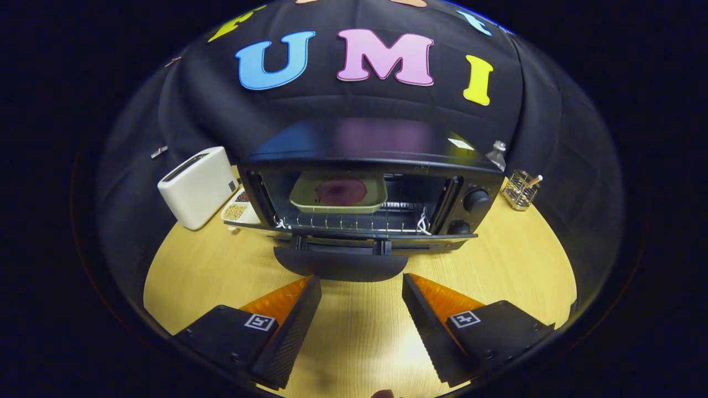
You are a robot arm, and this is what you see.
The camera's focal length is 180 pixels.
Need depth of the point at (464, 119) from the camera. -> Depth: 23.7 inches.
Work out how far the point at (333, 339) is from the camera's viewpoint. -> It's 7.1 inches away.
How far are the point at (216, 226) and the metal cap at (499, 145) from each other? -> About 28.5 inches.
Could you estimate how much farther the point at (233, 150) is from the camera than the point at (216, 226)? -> Approximately 12.5 inches.
